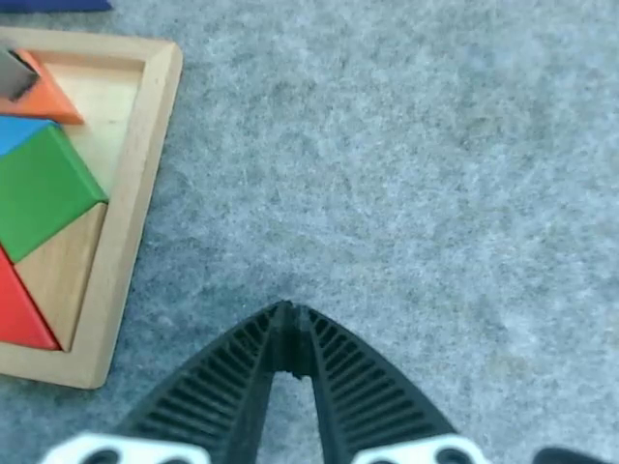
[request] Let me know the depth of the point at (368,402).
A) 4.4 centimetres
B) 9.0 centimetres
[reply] B) 9.0 centimetres
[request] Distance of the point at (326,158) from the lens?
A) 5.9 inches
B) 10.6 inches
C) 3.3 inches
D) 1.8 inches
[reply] A) 5.9 inches
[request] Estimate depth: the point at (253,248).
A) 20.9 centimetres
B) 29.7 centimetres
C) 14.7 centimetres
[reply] C) 14.7 centimetres
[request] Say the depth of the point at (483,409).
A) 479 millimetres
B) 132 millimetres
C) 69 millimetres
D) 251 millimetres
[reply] B) 132 millimetres
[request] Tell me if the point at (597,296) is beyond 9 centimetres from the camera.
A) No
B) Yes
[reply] B) Yes
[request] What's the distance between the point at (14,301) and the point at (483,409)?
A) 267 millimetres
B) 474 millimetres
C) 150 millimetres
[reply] C) 150 millimetres
